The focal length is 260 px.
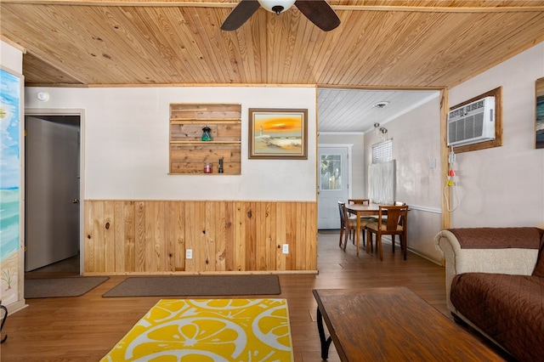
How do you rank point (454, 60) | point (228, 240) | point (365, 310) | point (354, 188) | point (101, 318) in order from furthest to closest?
1. point (354, 188)
2. point (228, 240)
3. point (454, 60)
4. point (101, 318)
5. point (365, 310)

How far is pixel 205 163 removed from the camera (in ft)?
12.1

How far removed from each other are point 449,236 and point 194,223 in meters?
2.83

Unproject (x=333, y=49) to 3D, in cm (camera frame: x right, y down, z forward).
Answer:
(60, -127, 256)

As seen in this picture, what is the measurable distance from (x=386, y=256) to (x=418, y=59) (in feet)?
9.65

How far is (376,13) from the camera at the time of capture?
2.00 meters

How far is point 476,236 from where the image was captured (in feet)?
7.27

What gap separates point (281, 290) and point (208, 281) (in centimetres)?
90

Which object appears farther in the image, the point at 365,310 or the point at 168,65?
the point at 168,65

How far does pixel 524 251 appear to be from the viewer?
214cm

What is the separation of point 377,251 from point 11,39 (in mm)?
5325

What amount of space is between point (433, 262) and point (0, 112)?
537cm

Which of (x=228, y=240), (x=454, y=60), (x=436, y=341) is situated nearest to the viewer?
(x=436, y=341)

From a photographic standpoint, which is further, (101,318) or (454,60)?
(454,60)

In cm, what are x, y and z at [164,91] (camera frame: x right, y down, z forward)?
(-144, -120, 355)

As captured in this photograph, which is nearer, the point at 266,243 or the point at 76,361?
the point at 76,361

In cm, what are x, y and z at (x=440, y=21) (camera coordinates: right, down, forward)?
(134, -126, 210)

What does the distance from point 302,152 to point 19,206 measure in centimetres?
307

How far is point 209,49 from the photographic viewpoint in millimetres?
2598

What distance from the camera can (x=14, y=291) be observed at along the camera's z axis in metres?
2.49

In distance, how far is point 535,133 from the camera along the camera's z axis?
237 cm

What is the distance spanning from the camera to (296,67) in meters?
3.00

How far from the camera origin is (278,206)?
3529mm
